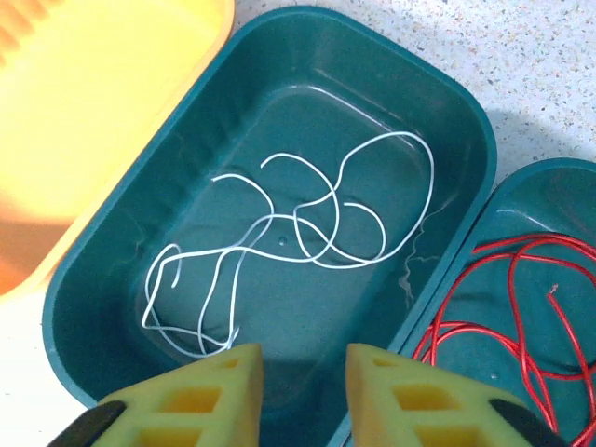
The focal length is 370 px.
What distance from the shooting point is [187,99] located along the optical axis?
195 millimetres

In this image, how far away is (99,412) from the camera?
6.1 centimetres

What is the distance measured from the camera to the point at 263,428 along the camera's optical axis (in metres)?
0.22

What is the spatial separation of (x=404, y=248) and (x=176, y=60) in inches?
8.29

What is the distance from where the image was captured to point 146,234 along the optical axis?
228mm

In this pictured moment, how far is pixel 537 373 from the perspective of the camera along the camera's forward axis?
22.0 cm

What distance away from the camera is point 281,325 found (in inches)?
9.43

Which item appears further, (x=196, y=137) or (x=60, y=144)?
(x=60, y=144)

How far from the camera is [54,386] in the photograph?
234 millimetres

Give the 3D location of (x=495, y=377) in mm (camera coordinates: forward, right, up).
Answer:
(237, 129, -99)

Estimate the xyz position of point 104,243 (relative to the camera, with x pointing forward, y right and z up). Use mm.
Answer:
(196, -105, -9)

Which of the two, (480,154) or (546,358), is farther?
(546,358)

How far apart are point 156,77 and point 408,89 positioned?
177 millimetres

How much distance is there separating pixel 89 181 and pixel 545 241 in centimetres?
31.3

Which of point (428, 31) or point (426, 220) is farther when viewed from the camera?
point (428, 31)

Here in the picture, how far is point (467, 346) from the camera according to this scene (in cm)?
23.9

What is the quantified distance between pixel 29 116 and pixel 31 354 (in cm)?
16.4

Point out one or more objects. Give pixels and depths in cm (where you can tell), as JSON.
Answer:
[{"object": "teal bin", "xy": [122, 243], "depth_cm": 21.1}, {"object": "red cable", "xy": [514, 308]}, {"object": "white cable", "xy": [299, 243]}]
